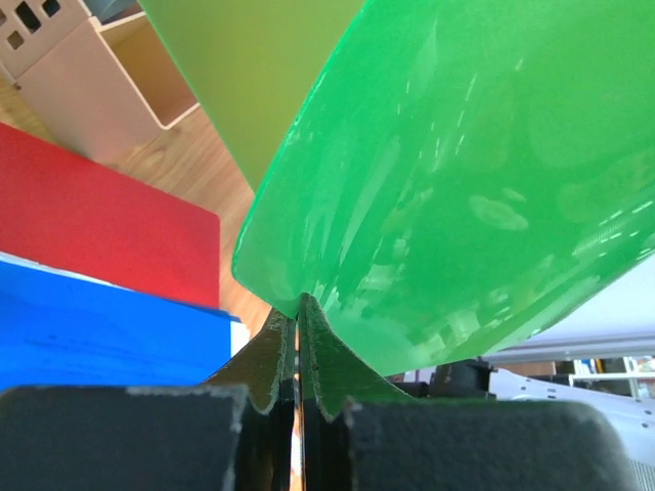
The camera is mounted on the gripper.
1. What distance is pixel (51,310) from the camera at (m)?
Approximately 0.24 metres.
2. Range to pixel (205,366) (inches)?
The camera is 13 inches from pixel (205,366).
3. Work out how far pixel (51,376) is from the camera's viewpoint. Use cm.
It's about 23 centimetres away.
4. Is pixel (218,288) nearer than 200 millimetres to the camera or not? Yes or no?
no
